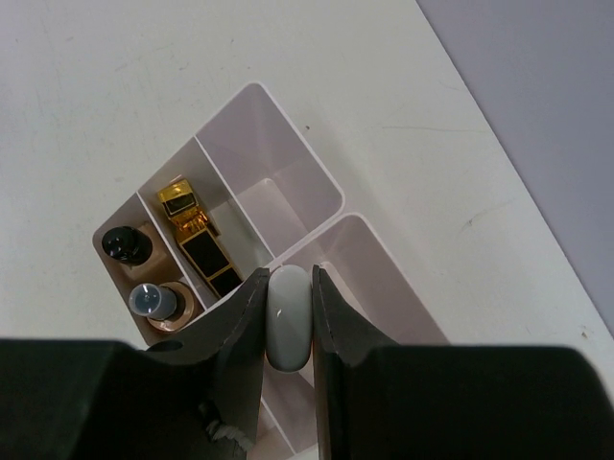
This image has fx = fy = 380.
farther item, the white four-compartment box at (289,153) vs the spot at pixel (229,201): the spot at pixel (229,201)
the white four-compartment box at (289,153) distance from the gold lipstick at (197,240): 8.6 cm
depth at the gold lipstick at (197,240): 25.7 cm
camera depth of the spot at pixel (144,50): 37.6 cm
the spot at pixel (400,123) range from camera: 36.4 cm
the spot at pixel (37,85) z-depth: 36.3 cm
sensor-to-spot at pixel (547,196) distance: 33.2 cm
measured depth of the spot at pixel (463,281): 32.8 cm
